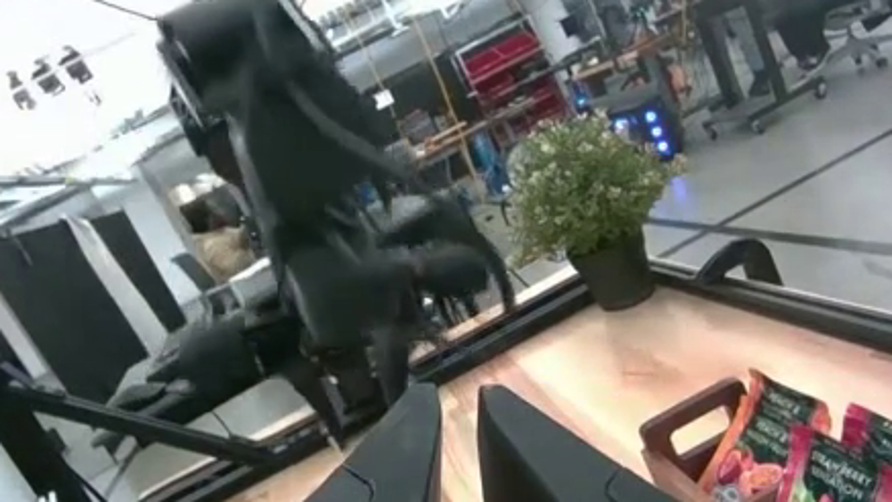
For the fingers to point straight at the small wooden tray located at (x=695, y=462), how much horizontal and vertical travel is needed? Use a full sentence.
The planar move that aligns the end effector with the small wooden tray located at (x=695, y=462) is 6.8 inches right and 7.2 inches down.
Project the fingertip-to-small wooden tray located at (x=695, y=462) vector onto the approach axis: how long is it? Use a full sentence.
The remaining forward travel before the fingers are even with the small wooden tray located at (x=695, y=462) is 9.9 inches.
